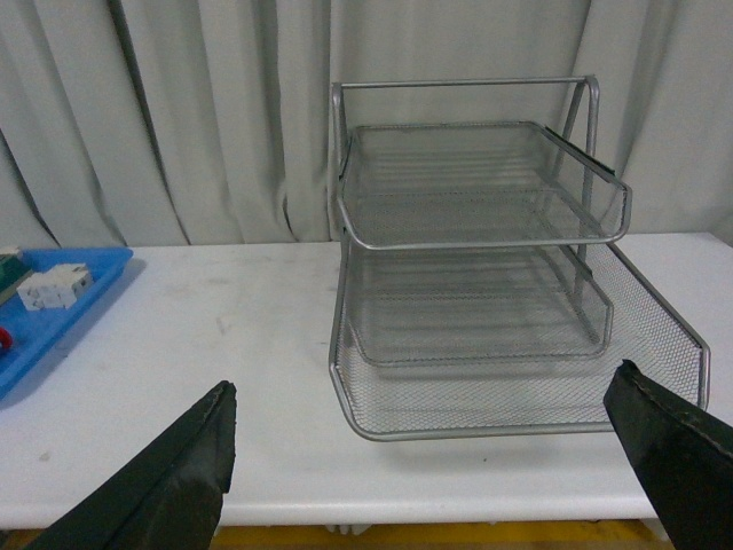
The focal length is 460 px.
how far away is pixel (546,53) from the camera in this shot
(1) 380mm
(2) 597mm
2
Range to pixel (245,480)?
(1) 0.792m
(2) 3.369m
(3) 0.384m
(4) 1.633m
3
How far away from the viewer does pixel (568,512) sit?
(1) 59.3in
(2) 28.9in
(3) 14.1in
3
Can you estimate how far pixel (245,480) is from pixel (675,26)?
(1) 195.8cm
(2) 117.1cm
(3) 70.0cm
3
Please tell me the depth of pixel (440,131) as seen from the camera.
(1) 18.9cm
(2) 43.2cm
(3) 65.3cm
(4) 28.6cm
3
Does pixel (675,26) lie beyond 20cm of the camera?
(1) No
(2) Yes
2
